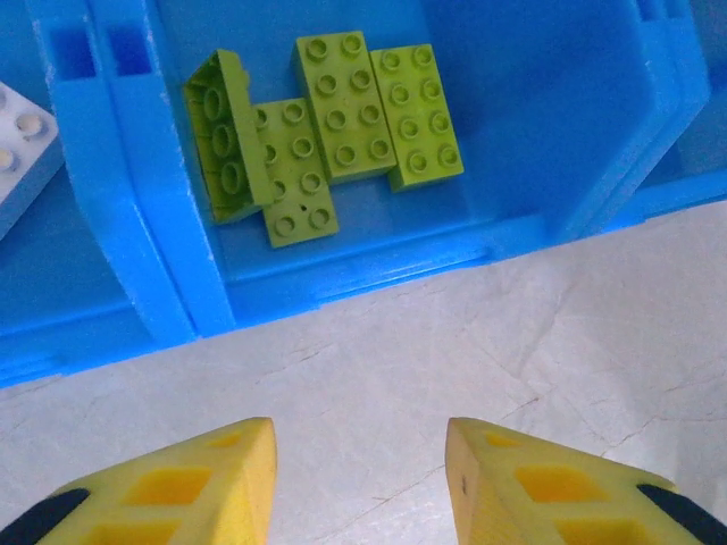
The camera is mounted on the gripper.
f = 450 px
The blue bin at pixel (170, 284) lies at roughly 11.8 centimeters from the camera.
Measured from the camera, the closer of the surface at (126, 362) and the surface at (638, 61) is the surface at (638, 61).
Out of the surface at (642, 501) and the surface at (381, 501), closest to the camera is the surface at (642, 501).
